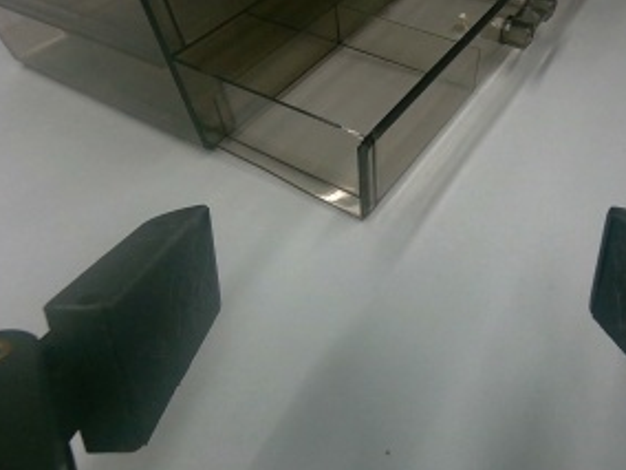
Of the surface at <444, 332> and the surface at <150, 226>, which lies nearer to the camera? It looks like the surface at <150, 226> is nearer.
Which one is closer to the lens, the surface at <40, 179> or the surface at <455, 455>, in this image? The surface at <455, 455> is in front.
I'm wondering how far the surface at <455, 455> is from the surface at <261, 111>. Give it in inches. That's roughly 4.4 in.
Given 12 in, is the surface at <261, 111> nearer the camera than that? yes
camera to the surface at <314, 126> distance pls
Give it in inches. 5.5 in or so.
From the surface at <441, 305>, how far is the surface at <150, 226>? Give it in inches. 3.0 in or so.
